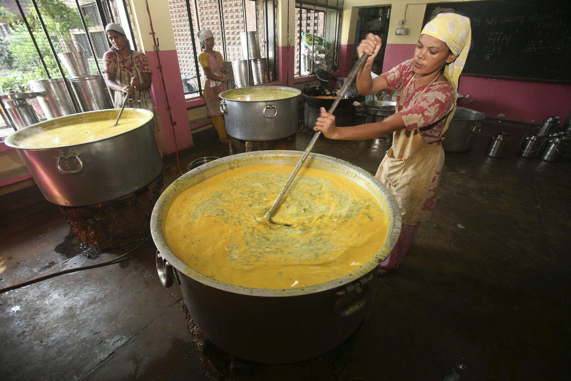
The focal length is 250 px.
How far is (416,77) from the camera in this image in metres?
1.72

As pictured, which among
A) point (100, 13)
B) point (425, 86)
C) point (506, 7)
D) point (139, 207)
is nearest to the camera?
point (425, 86)

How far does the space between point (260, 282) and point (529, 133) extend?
21.7 ft

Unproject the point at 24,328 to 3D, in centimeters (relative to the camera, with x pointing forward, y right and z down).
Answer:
(198, -208, 109)

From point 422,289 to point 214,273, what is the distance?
6.71ft

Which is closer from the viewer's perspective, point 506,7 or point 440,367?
point 440,367

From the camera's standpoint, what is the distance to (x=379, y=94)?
6961 mm

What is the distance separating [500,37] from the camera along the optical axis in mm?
6355

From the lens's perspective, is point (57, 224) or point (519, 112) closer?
point (57, 224)

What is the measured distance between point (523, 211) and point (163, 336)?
450 cm

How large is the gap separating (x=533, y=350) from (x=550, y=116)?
698 centimetres

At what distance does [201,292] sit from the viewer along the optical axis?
1.04m

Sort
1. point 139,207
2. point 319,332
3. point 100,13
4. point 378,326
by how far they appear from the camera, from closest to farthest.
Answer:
point 319,332 → point 378,326 → point 139,207 → point 100,13

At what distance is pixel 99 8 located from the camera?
3699 mm

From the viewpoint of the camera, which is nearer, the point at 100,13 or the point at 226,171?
the point at 226,171

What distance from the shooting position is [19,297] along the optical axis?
2.22 metres

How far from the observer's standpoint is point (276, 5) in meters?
6.23

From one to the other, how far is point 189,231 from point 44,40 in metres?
3.91

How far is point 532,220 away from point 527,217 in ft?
0.21

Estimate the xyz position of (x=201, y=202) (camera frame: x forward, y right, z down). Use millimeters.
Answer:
(1622, -546, 81)

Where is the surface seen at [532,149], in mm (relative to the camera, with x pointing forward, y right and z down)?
(4828, 4788, -799)

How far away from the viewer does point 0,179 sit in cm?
309

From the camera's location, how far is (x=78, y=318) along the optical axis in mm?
2053
